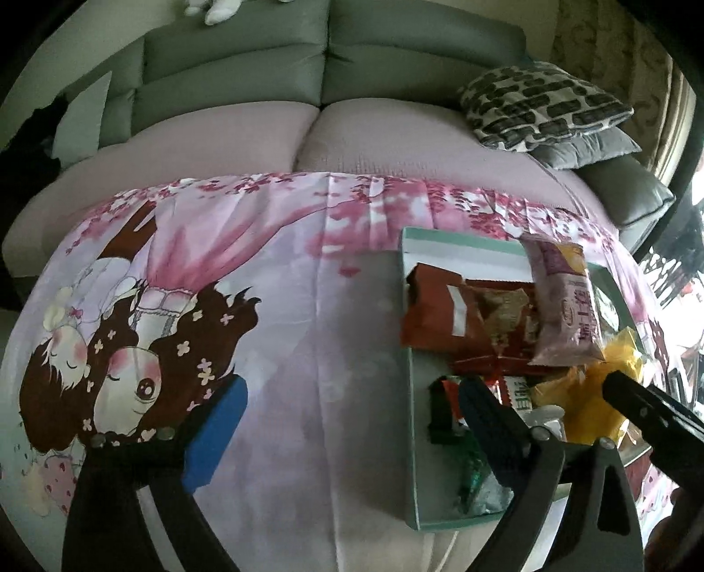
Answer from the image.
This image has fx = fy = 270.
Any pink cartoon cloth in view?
Yes
